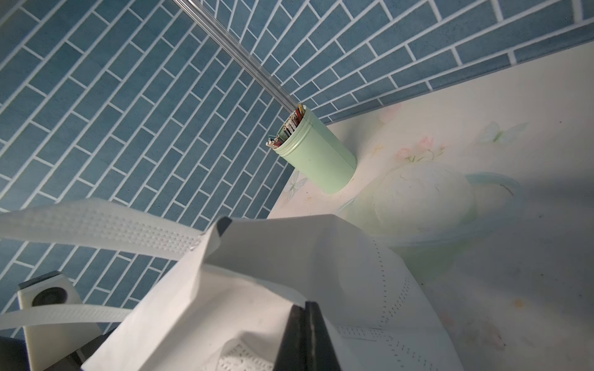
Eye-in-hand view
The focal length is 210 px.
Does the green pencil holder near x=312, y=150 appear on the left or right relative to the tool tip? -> For the green pencil holder near x=312, y=150, it's right.
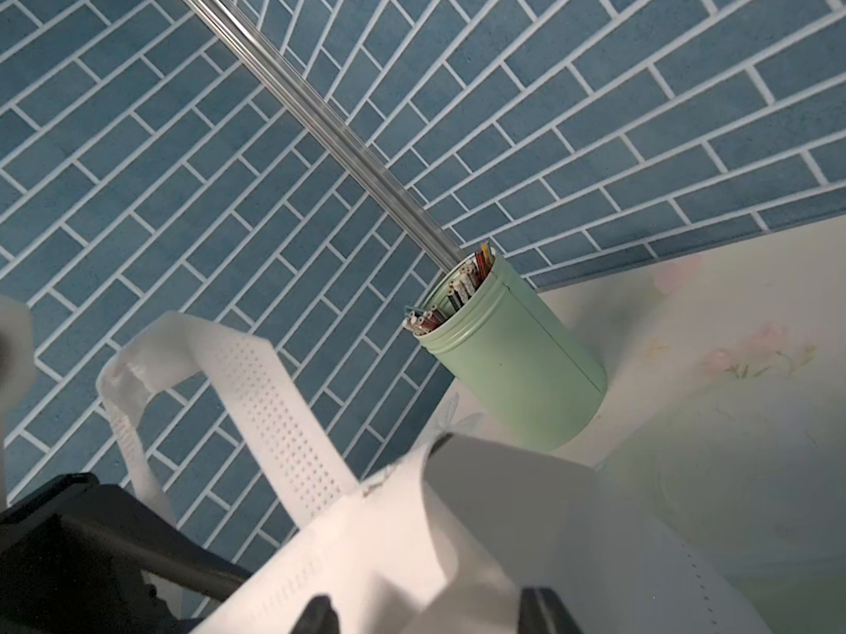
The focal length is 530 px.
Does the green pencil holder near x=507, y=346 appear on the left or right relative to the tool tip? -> For the green pencil holder near x=507, y=346, it's right.
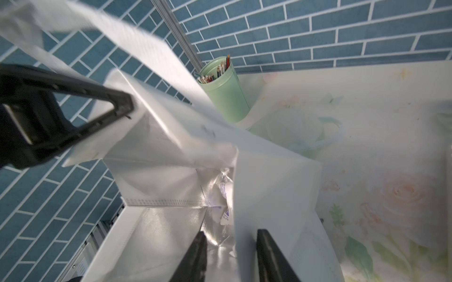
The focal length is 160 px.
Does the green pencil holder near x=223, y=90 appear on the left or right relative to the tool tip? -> For the green pencil holder near x=223, y=90, it's left.
